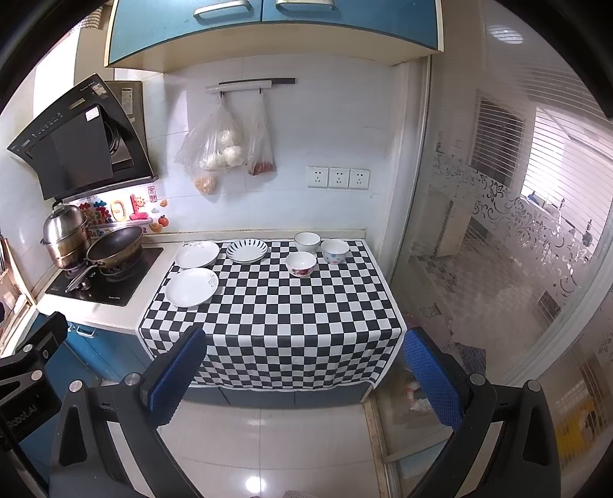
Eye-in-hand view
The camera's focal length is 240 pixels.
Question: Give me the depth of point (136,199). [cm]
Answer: It's roughly 87.1 centimetres from the lens.

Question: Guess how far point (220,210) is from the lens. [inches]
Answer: Looks like 37.1 inches.

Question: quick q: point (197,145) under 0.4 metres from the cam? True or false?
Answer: false

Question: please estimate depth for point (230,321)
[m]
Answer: The depth is 0.638 metres.

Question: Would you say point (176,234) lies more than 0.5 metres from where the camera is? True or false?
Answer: true

